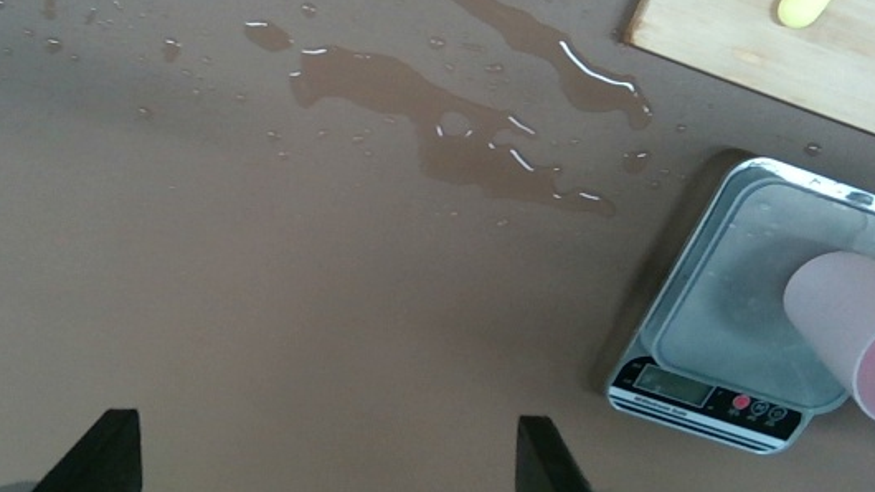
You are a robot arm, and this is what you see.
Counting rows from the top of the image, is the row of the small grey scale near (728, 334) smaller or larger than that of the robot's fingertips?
smaller
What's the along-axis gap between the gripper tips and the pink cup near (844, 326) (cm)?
17.6 cm
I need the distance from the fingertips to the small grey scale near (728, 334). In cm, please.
35.2 cm
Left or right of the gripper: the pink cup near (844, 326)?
right
